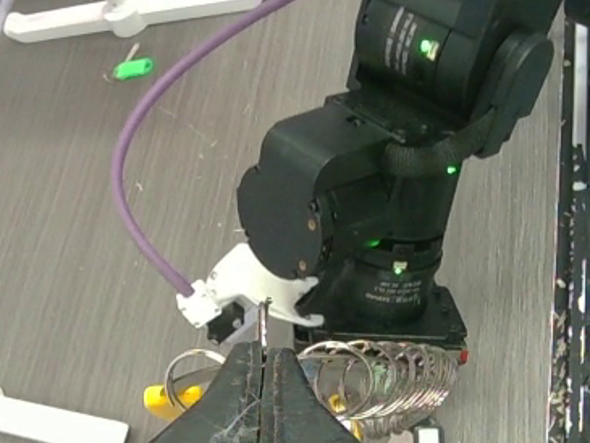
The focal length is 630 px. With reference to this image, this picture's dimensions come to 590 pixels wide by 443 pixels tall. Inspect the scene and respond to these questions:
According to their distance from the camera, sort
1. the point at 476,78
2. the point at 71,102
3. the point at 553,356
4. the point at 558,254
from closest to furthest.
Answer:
the point at 476,78 < the point at 553,356 < the point at 558,254 < the point at 71,102

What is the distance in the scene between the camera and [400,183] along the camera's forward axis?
30.2cm

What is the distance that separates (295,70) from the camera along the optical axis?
65.2 cm

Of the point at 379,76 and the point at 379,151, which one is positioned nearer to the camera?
the point at 379,151

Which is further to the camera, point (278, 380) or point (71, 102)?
point (71, 102)

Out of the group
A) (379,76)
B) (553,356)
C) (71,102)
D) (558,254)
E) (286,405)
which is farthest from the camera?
(71,102)

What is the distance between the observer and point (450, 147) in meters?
0.288

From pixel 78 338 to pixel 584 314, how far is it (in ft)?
1.416

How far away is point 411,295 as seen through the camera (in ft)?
1.149

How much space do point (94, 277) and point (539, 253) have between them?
0.402 meters

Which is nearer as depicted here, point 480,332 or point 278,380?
point 278,380

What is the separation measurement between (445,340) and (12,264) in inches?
19.14

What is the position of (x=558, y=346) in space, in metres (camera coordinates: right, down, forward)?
(0.185, 0.088, 0.445)

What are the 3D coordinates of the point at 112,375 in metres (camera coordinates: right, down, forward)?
(-0.164, 0.138, 0.551)

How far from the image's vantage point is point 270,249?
0.295m

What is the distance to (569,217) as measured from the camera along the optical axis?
488 millimetres

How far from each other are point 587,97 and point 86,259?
1.548 ft

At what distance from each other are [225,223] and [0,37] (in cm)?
49.7

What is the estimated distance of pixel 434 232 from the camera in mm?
334

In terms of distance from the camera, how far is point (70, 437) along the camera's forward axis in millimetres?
508

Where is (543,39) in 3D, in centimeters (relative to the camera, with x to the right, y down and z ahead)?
(10.3, -7.4, 27.4)

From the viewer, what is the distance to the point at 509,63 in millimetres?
270

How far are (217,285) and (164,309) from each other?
0.715 feet
